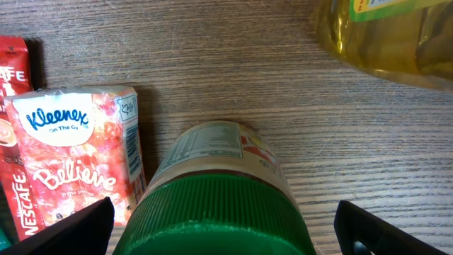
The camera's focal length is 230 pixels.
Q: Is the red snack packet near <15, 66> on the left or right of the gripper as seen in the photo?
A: left
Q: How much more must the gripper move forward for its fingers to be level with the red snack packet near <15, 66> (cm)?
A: 4.6 cm
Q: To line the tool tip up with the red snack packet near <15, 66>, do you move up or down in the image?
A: up
